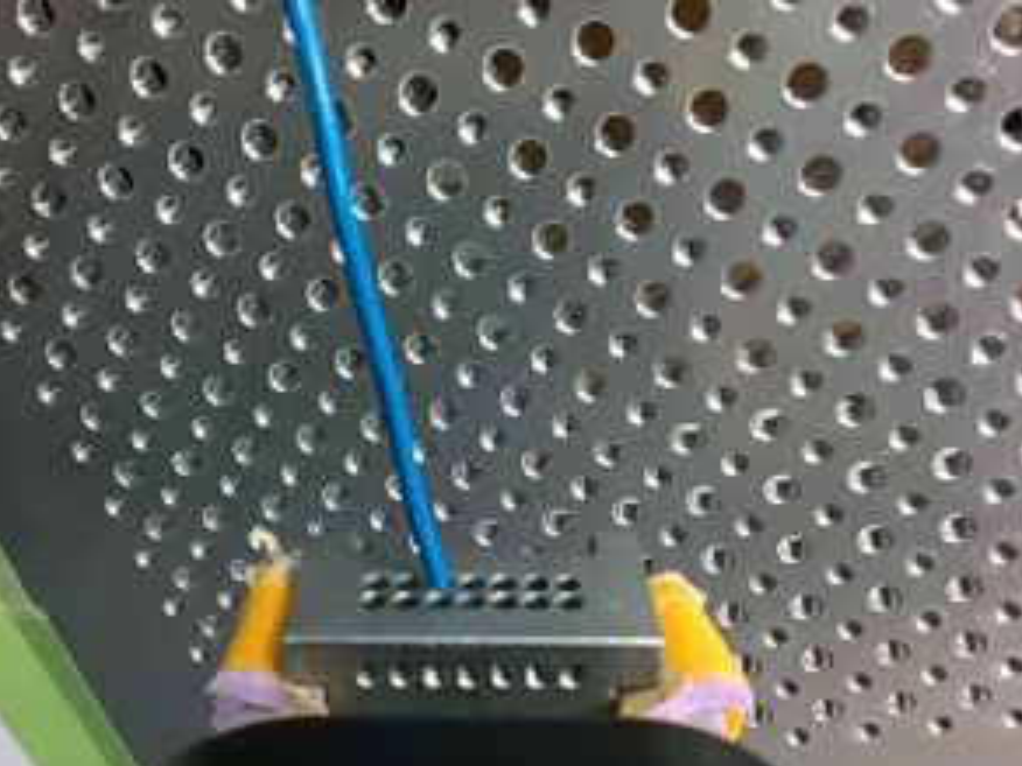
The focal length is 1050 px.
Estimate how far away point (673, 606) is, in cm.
12.1
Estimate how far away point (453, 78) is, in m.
0.232
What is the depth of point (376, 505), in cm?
30.1
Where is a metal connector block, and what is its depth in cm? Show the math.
Position in the image: (530, 641)
Edge pixels: (288, 629), (655, 625)
Size in pixels = sqrt((655 - 288)^2 + (629 - 625)^2) = 367 px
True size: about 3.9 cm
Distance = focal length * true size / size in pixels = 1050 * 3.9 / 367 = 11.2 cm
